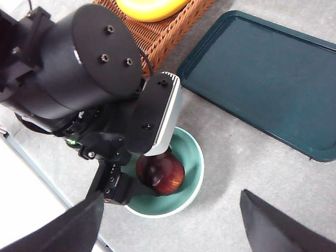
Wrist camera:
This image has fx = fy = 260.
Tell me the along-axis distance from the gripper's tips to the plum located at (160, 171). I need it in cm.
about 17.5 centimetres
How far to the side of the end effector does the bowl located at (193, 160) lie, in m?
0.027 metres to the right
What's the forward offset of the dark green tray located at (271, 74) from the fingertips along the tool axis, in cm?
about 28.5 centimetres
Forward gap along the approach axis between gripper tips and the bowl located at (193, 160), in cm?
about 19.6 centimetres
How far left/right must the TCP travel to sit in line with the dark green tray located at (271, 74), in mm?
146 millimetres to the right
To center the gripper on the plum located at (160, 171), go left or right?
left
